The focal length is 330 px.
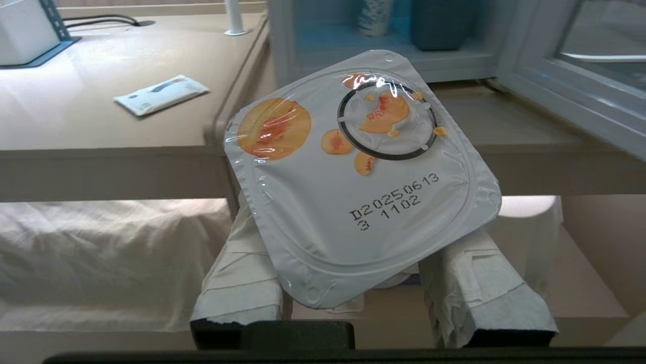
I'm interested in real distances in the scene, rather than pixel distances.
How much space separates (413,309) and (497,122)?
1.643 feet

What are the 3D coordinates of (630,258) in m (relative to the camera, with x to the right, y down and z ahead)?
(0.698, 0.169, 0.744)

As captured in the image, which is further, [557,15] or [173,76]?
[173,76]

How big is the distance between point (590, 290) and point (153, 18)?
1.367 meters

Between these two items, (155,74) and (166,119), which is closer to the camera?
(166,119)

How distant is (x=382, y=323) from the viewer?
30.72 inches

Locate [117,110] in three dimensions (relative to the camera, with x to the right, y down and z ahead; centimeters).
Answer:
(-32.2, -11.4, 50.7)

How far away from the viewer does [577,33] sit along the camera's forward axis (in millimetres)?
422

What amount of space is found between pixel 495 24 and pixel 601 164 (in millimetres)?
251

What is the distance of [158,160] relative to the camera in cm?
44.5

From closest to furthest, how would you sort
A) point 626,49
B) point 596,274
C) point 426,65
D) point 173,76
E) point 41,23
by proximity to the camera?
point 626,49, point 426,65, point 173,76, point 41,23, point 596,274

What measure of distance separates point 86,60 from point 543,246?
1.058 m

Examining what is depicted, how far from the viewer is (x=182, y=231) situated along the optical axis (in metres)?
0.715

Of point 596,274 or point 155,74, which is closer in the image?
point 155,74

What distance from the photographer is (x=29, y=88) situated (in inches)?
22.91

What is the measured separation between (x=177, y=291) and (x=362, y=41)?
668 millimetres

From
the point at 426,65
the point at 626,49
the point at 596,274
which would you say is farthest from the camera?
the point at 596,274

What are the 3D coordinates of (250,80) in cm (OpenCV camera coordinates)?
(-12.3, -17.0, 54.0)

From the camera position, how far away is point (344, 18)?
2.064 ft

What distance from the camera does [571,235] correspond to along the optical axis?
0.922m

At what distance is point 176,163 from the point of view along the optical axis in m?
0.450

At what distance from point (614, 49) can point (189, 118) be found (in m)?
0.563

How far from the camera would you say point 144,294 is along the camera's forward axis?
2.538 ft
